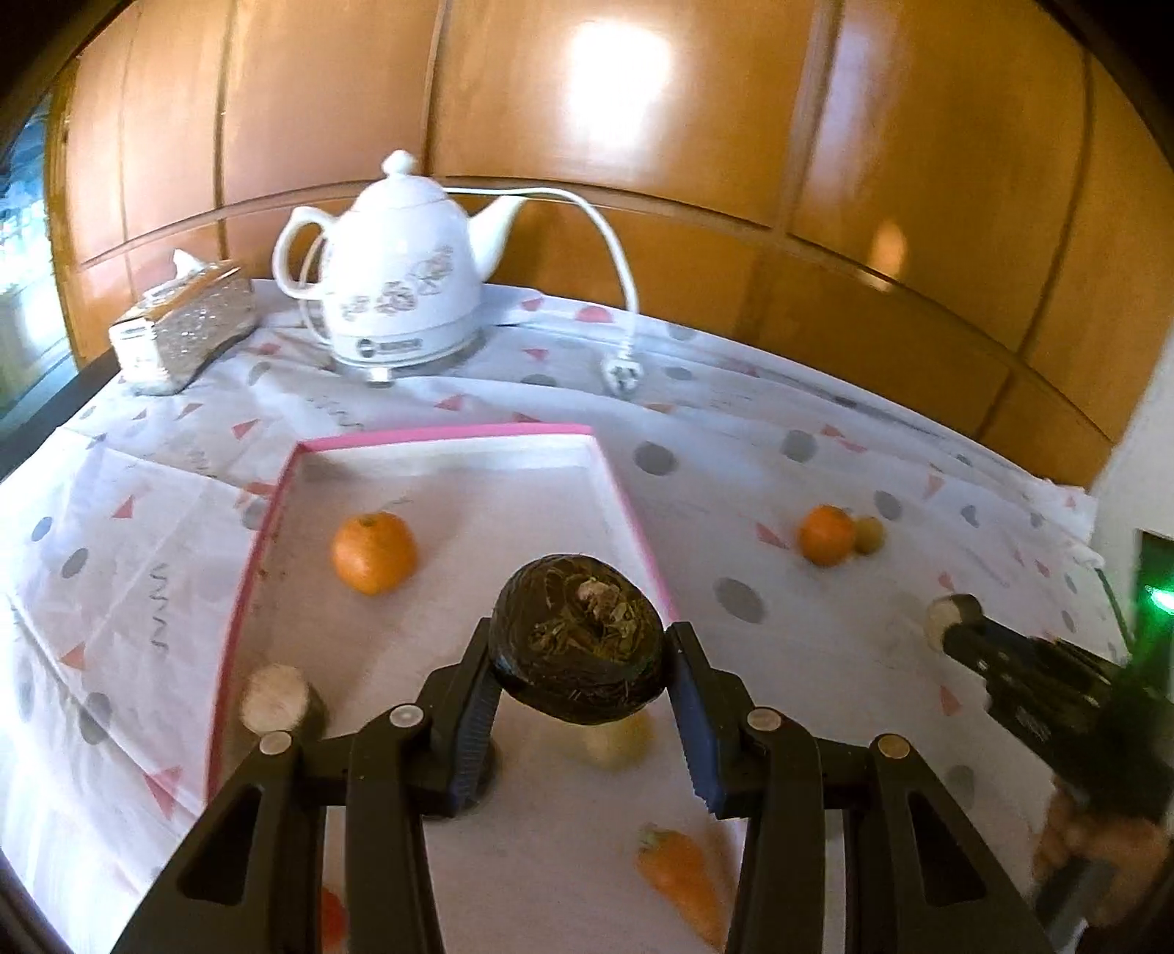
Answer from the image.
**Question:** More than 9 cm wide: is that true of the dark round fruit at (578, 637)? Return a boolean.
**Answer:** false

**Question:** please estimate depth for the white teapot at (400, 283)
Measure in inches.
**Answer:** 11.5

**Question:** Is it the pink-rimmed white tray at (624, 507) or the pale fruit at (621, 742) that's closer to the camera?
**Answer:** pale fruit

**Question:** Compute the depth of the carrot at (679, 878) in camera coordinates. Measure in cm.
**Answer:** 11.1

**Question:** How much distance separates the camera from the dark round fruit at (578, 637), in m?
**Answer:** 0.098

